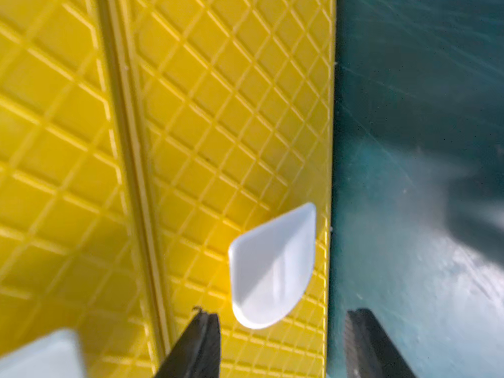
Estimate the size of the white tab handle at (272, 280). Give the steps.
Actual span ≈ 3.3 cm
Endpoints: (272, 219), (272, 324)
Apparent span = 324 - 219 = 105 px
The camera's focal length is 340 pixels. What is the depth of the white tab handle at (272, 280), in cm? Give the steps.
Depth = focal length · actual span / apparent span = 340 · 3.3 / 105 = 10.7 cm
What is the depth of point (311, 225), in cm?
11.2
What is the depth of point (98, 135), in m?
0.07
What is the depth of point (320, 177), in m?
0.12
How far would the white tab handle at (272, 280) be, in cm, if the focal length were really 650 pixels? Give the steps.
Depth = focal length · actual span / apparent span = 650 · 3.3 / 105 = 20.4 cm
